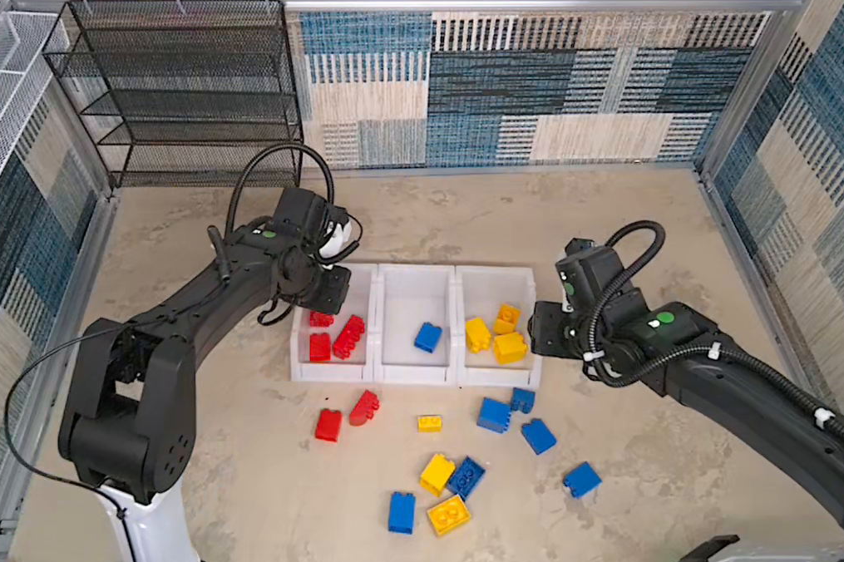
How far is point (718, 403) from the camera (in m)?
0.541
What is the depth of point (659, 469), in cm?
86.9
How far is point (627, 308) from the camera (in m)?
0.648
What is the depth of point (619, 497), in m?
0.849
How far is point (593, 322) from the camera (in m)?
0.632
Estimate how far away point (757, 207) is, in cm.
112.4
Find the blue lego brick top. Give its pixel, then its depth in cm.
(521, 399), 90.9 cm
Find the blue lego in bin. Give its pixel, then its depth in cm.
(427, 337), 99.5 cm
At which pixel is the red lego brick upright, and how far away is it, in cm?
(328, 424), 92.2 cm
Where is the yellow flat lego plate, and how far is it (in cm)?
(449, 515), 82.1 cm
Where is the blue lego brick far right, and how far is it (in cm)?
(582, 479), 85.5 cm
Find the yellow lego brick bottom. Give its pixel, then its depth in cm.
(439, 470), 84.5 cm
